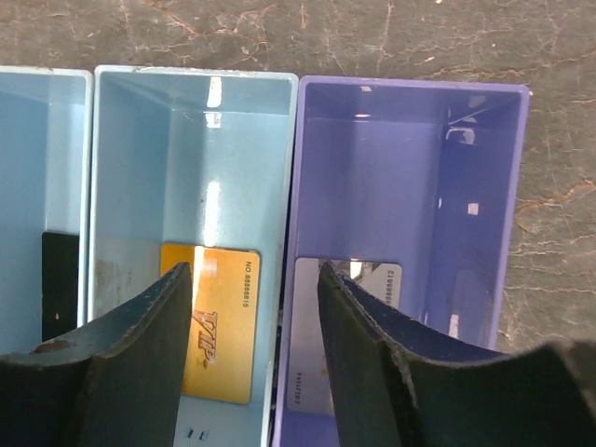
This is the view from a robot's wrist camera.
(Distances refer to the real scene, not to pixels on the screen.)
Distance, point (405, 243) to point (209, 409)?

0.137 m

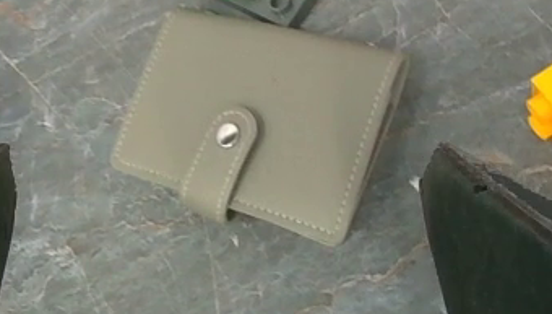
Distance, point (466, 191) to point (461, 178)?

0.004 m

